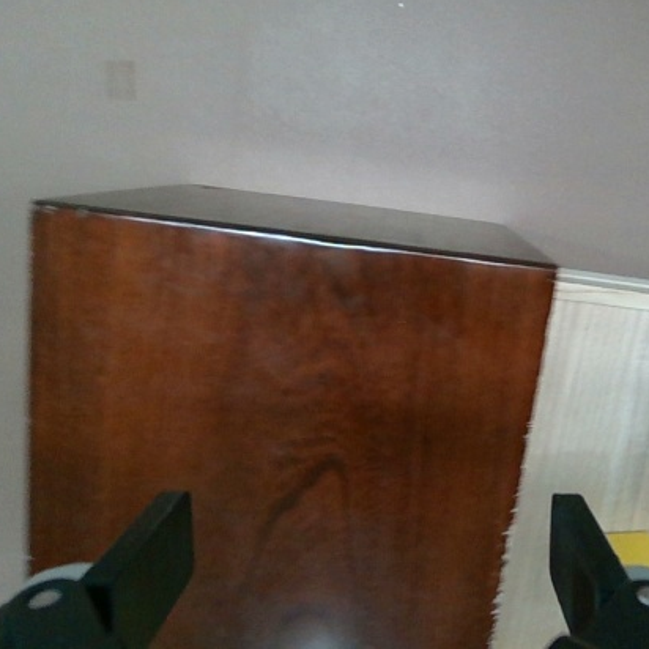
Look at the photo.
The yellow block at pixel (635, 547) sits 32 cm from the gripper's fingertips.
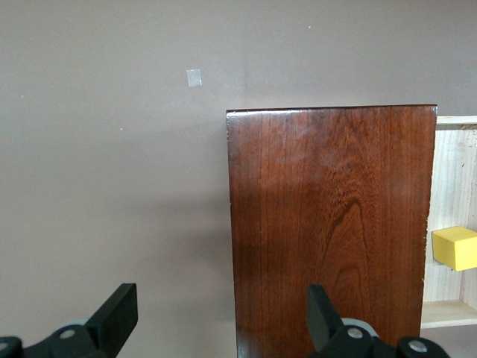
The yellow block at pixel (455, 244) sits 42 cm from the gripper's fingertips.
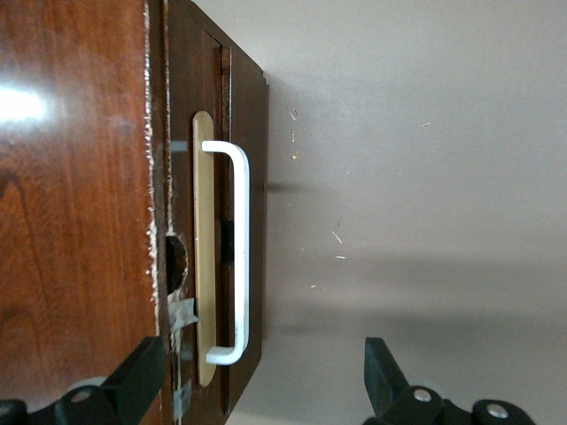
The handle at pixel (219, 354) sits 10 cm from the gripper's fingertips.
